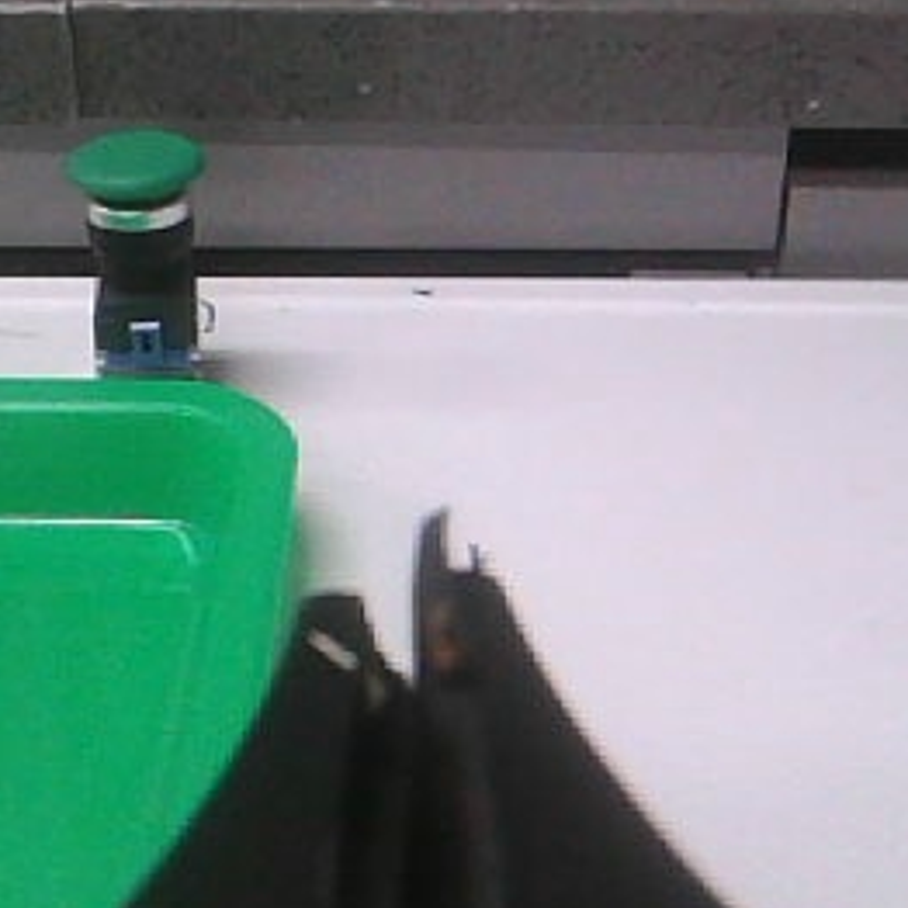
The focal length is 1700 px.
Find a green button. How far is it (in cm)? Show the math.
Pixel: (133, 168)
Endpoints: (67, 168), (202, 168)
Size in pixels = 202 − 67 = 135 px
Actual size ≈ 3.6 cm
Distance = focal length × actual size ÷ size in pixels = 1700 × 3.6 ÷ 135 = 45.3 cm
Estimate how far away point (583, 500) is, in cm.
45.1
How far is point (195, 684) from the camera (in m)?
0.356
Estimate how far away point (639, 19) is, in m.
0.519
